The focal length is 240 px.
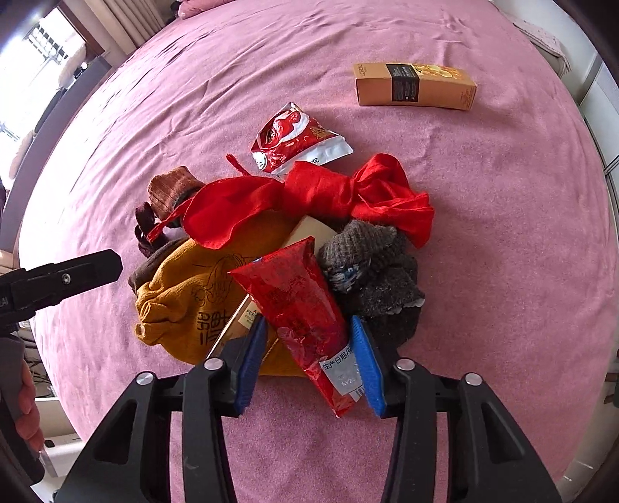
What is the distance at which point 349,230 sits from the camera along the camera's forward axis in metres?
0.119

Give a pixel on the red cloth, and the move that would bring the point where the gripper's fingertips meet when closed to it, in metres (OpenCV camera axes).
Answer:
(310,194), offset (0.000, -0.077, 0.011)

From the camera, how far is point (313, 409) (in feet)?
0.452

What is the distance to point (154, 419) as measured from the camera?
0.049 metres

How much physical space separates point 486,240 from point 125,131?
554 millimetres

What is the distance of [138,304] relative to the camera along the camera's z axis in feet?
0.430

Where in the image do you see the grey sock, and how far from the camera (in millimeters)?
(371, 271), 120 millimeters

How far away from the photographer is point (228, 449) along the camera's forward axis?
0.138m

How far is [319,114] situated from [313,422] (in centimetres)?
26.5

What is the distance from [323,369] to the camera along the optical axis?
113mm

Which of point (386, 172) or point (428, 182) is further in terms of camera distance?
point (428, 182)

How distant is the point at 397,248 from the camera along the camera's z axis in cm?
12.3

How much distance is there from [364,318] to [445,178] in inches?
5.33

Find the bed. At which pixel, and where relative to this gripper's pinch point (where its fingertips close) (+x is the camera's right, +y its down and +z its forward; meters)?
(503,217), offset (0.160, -0.072, 0.015)

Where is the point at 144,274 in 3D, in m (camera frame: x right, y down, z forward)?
(-0.120, 0.010, 0.145)

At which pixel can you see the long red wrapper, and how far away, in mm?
(302,310), 112 mm

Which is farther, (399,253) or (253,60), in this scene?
(253,60)

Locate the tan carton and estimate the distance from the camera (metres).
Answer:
[416,87], 0.163 metres

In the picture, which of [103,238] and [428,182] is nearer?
[428,182]

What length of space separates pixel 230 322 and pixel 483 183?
22.0 cm

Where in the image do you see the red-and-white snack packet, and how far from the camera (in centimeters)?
[298,139], 16.8 centimeters

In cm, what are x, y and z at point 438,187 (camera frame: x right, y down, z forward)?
(10.4, -5.8, 16.2)

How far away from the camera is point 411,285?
0.400 ft
